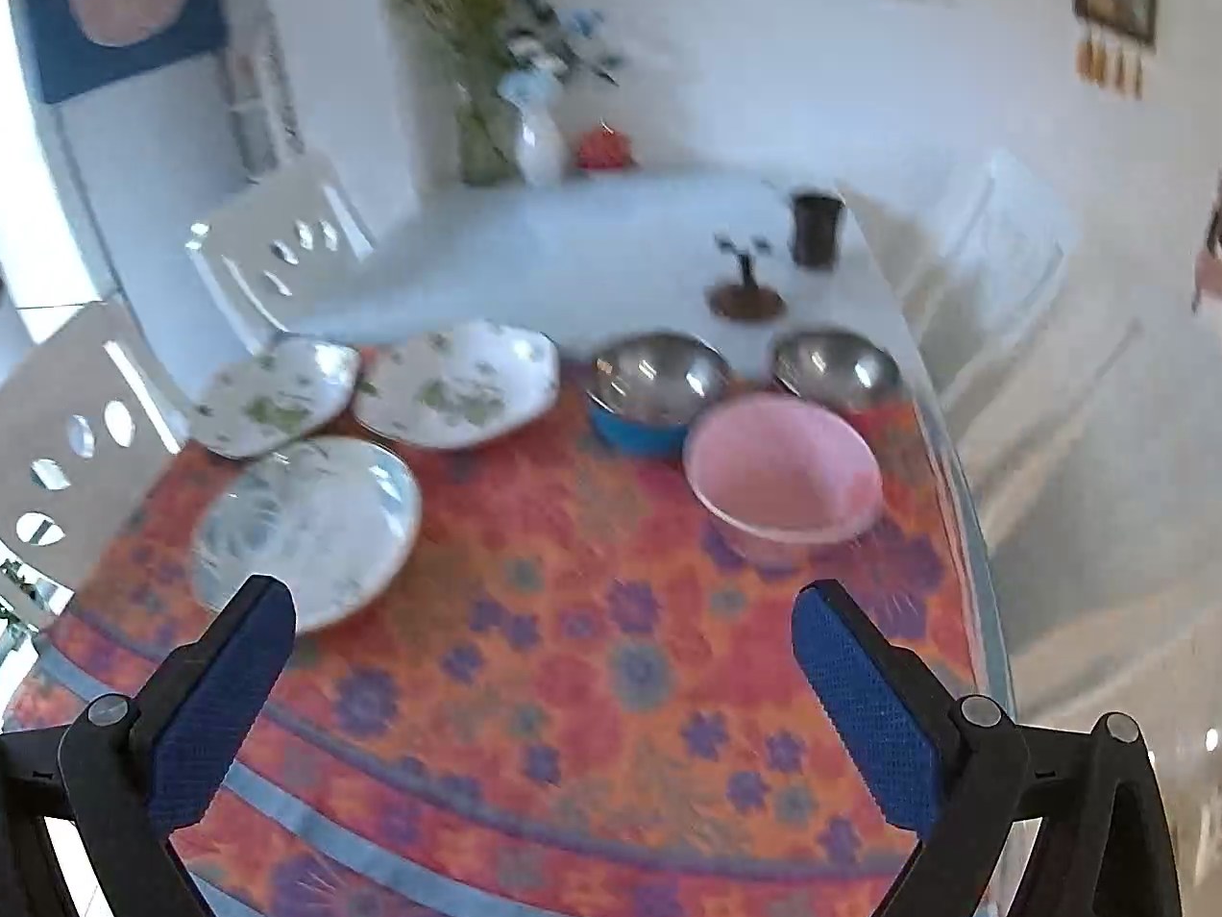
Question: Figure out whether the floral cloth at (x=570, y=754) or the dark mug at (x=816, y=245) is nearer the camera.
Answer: The floral cloth.

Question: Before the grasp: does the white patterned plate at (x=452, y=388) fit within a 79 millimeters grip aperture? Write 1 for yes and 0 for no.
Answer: 0

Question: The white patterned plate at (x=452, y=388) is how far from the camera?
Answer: 581 millimeters.

